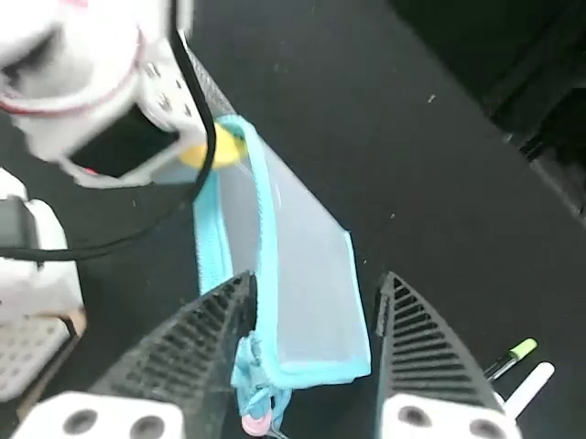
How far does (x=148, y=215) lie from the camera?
34.4cm

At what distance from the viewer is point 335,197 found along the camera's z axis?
392 millimetres

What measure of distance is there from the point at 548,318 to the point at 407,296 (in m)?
0.355

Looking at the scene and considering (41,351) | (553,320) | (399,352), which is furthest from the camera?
(553,320)

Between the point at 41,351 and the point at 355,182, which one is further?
the point at 355,182

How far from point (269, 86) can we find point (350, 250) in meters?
0.188

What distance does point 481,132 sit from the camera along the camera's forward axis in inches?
18.27

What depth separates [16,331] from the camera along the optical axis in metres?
0.282

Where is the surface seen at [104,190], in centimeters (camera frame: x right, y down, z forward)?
(-16.1, -2.4, 34.4)

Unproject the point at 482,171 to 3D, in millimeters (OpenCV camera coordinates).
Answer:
(195, -52, 443)

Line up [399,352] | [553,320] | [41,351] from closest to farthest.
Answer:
[399,352] → [41,351] → [553,320]

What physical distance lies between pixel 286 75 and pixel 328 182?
128 mm

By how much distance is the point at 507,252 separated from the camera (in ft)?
1.347

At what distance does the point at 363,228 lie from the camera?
38.5cm

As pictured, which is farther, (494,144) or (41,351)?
(494,144)

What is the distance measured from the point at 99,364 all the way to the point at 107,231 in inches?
3.96

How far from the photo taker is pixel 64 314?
299 mm

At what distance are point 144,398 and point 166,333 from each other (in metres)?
0.019

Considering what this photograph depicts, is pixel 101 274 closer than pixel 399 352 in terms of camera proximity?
No

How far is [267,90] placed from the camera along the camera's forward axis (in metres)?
0.420

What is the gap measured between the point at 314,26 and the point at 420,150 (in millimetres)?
185

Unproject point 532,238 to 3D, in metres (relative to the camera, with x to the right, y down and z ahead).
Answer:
(0.238, 0.019, 0.424)

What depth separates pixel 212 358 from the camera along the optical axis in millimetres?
92
